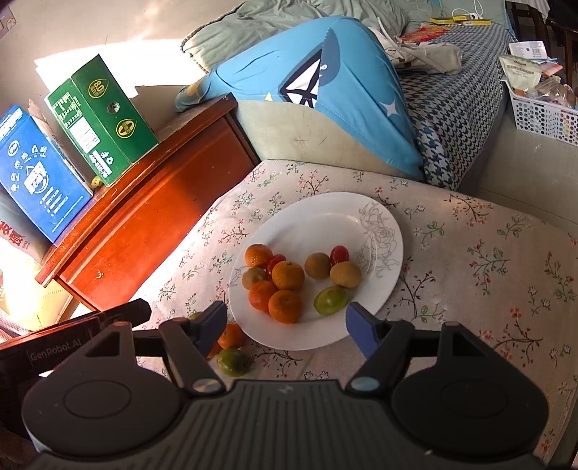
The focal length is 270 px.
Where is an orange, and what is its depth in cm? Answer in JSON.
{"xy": [285, 306], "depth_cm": 24.3}
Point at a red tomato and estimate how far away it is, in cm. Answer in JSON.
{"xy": [340, 253], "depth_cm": 26.4}
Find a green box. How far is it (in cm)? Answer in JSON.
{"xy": [97, 116], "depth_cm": 30.3}
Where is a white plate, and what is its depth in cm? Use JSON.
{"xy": [320, 222], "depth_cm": 33.0}
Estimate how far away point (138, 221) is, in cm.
42.2
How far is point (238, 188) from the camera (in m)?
0.504
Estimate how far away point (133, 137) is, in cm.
35.2
